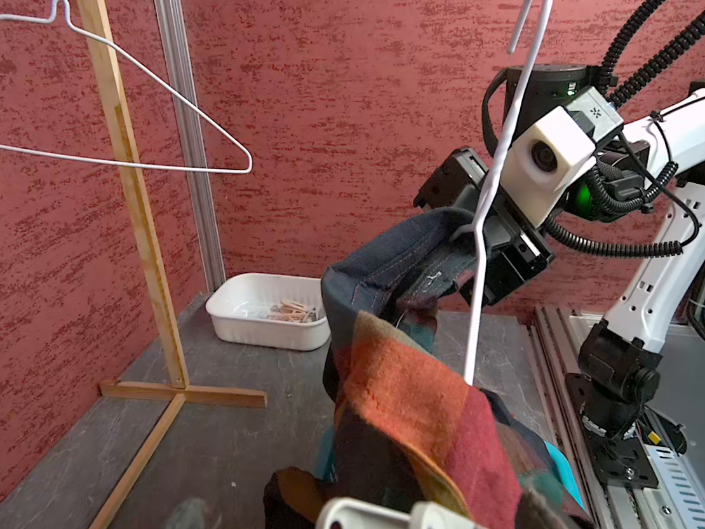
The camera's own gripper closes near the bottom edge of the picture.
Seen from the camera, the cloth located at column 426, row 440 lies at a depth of 4.4 inches.
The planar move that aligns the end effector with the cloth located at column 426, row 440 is 0.7 inches to the right and 0.0 inches up.
